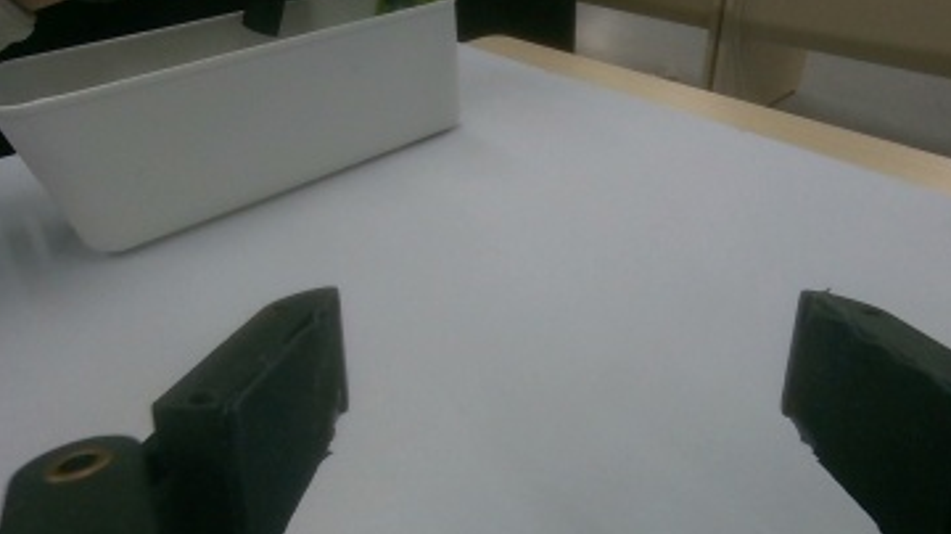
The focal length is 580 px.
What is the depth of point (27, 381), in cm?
26.3
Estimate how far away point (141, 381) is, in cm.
25.9
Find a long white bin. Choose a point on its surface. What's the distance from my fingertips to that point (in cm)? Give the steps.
Where the fingertips would meet: at (557, 313), depth ≈ 11.2 cm
Long white bin: at (173, 122), depth ≈ 31.9 cm
Ahead = object depth - fingertip depth = 31.9 - 11.2 = 20.7 cm
Right of the fingertips ≈ -19.8 cm
Down from the fingertips ≈ -9.4 cm
Distance = √(ahead² + right² + down²) = √(20.7² + (-19.8)² + (-9.4)²) = 30.1 cm
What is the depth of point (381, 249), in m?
0.330
